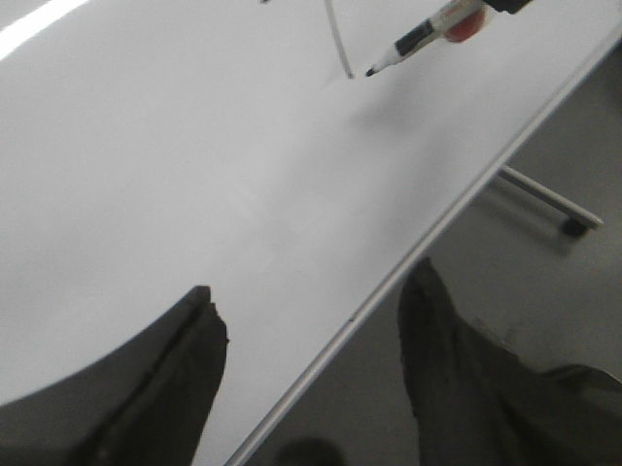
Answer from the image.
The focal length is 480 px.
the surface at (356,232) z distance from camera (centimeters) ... 45.0
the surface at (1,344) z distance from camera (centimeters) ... 30.6
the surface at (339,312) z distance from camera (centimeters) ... 46.2
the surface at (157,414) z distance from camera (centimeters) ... 7.9
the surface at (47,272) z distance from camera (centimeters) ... 31.2
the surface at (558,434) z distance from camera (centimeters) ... 6.2
